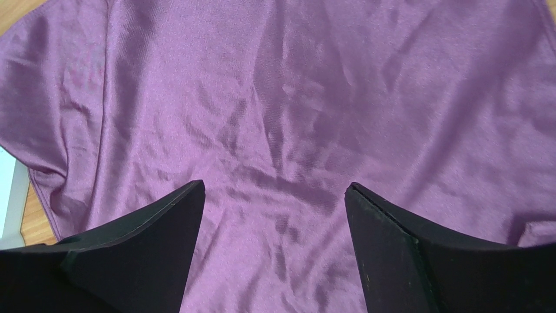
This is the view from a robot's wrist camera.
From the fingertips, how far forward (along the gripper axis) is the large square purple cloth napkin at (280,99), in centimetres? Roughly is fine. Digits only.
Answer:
10
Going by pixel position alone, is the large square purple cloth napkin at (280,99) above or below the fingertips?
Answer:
above
